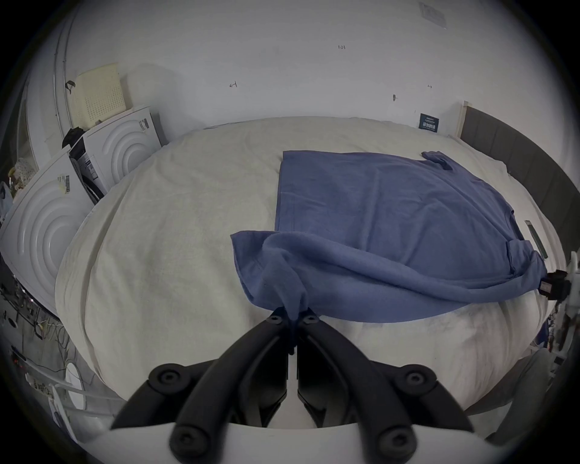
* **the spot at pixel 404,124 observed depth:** 816mm.
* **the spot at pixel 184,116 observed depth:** 870mm.
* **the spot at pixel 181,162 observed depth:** 452mm.
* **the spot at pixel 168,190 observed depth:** 338mm.
